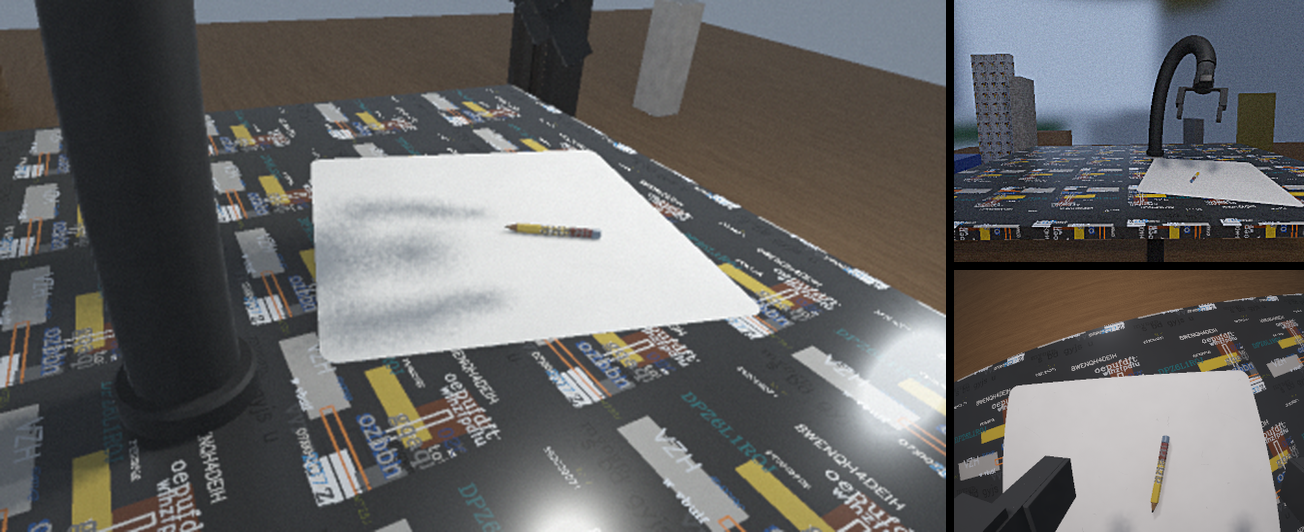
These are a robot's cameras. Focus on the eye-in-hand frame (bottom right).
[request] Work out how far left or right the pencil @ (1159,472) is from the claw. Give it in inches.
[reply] 0.5 inches to the left
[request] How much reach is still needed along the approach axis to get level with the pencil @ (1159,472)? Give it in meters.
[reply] 0.159 meters
